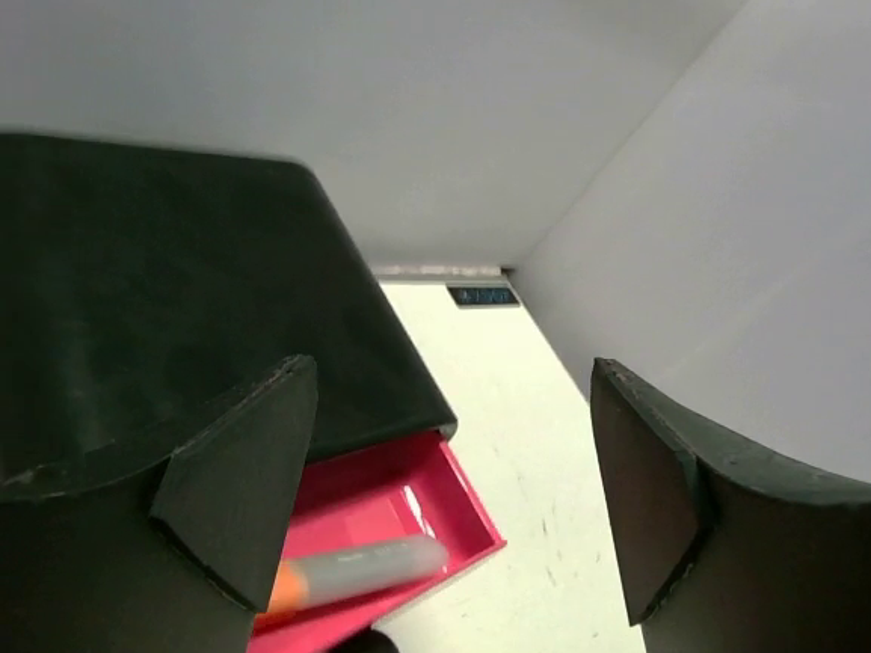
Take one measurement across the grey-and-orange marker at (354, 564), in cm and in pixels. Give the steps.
Actual span ≈ 1.8 cm
Opposite edges: (351, 548), (360, 594)
Apparent span = √((360 - 351)² + (594 - 548)²) = 47 px
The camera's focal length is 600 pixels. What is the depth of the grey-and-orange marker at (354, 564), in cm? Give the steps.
Depth = focal length · actual span / apparent span = 600 · 1.8 / 47 = 23.0 cm
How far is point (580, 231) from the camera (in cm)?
76.1
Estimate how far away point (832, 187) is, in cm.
55.2
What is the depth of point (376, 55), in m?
0.447
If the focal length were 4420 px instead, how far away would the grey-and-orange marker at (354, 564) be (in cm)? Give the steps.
Depth = focal length · actual span / apparent span = 4420 · 1.8 / 47 = 169.3 cm
